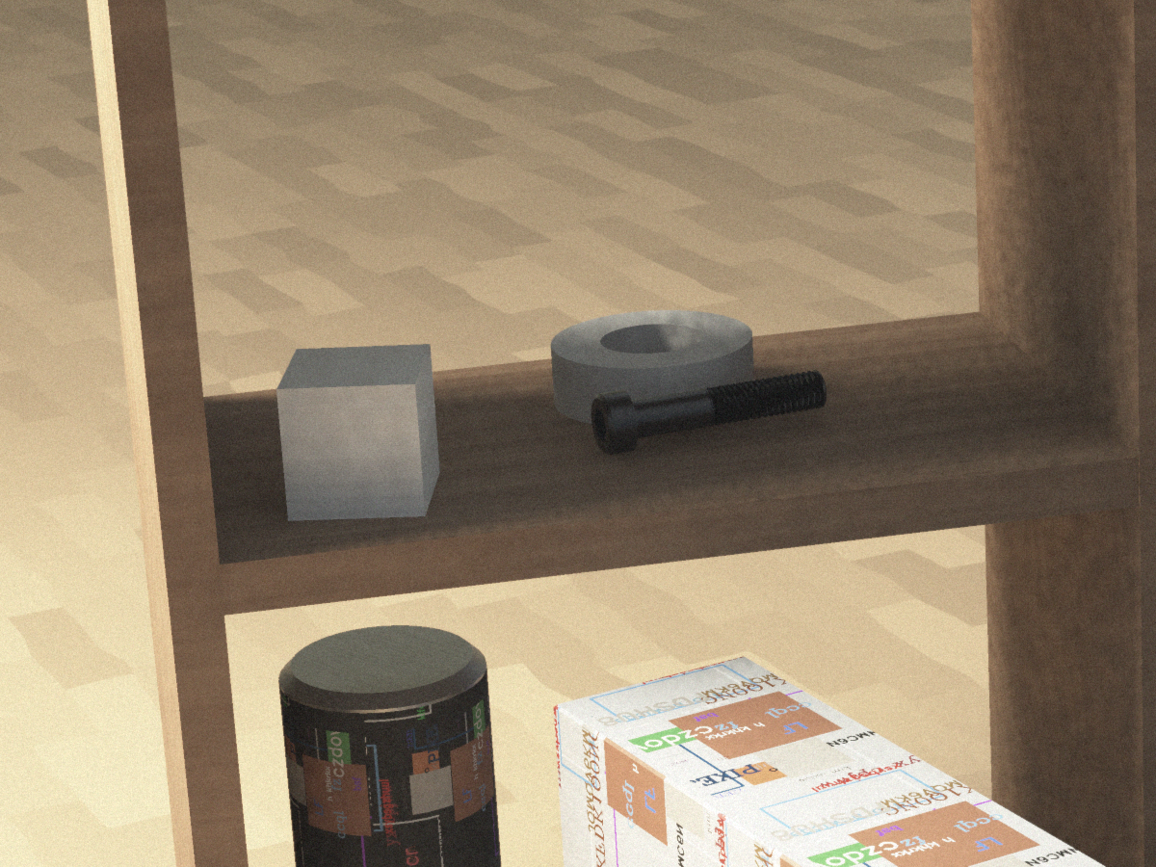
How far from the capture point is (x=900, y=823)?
897 mm

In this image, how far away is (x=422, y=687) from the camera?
1111mm

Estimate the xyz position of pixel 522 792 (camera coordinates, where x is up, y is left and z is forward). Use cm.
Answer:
(-13.7, 2.1, 137.0)

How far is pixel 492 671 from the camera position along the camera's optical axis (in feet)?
4.89

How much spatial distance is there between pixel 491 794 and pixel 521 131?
52.29 inches

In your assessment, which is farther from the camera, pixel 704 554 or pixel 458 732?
pixel 458 732

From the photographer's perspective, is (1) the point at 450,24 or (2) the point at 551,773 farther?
(1) the point at 450,24

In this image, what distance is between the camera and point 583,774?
977mm

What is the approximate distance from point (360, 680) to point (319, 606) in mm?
461

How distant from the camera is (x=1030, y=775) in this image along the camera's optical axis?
119.2cm

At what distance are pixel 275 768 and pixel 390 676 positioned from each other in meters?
0.30

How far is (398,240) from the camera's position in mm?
2173

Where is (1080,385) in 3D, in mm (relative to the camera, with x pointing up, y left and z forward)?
(14, -152, 1087)

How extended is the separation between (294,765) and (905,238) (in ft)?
3.42

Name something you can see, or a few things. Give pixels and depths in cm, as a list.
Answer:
- block (358,433): 101.9 cm

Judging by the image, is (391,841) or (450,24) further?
(450,24)

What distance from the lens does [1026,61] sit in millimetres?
1105

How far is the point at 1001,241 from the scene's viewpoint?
115.5 centimetres
